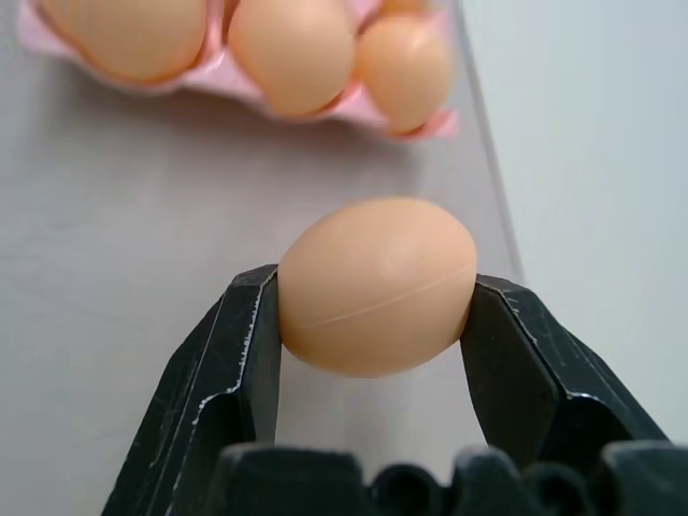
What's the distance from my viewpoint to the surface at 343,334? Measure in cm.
Its depth is about 8.2 cm.
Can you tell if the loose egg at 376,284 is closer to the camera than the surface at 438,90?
Yes.
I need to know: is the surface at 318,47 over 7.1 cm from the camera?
Yes.
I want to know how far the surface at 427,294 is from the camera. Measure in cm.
Somewhere near 8.1 cm.
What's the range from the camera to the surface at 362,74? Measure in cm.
Its depth is about 14.3 cm.
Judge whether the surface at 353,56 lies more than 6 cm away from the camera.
Yes.
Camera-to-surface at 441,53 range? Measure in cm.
Close to 14.9 cm.
